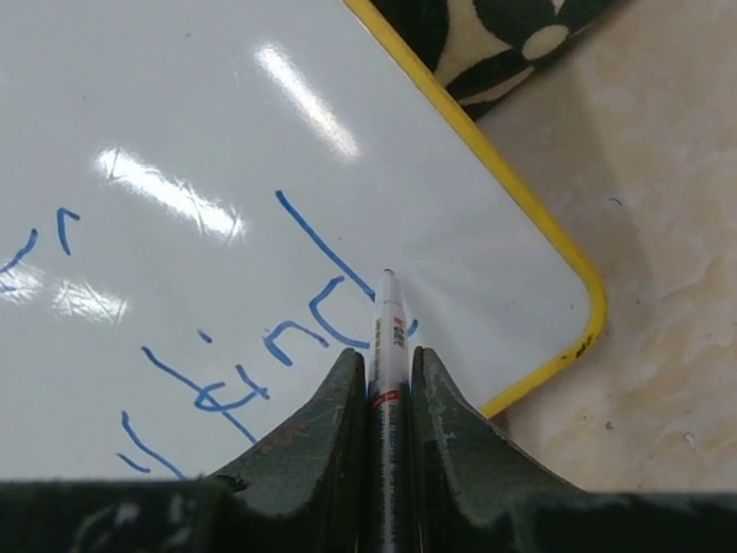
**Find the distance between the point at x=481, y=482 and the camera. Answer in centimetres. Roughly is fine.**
The depth of the point at x=481, y=482 is 7cm.

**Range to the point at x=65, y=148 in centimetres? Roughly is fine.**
Along the camera's viewing axis, the point at x=65, y=148 is 23cm out.

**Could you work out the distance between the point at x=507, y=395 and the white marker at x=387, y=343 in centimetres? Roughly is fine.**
The distance from the point at x=507, y=395 to the white marker at x=387, y=343 is 11cm.

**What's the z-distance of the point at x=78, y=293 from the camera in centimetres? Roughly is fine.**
From the viewpoint of this photo, the point at x=78, y=293 is 25cm away.

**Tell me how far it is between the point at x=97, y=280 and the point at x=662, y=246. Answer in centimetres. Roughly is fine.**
The point at x=97, y=280 and the point at x=662, y=246 are 23cm apart.

